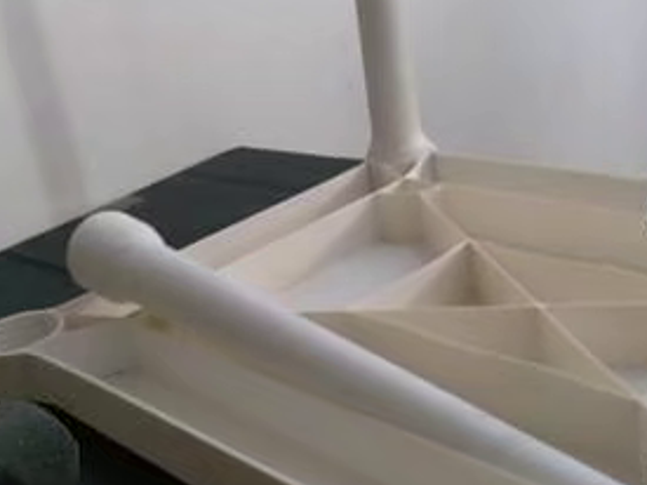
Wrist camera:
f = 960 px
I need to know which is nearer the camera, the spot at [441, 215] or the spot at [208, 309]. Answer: spot at [208, 309]
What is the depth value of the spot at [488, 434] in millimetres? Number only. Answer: 359
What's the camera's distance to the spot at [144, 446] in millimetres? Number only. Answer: 439
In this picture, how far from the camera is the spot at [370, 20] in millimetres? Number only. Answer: 691
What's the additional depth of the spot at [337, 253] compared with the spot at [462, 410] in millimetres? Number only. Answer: 270
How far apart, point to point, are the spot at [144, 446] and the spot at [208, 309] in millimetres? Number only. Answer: 76
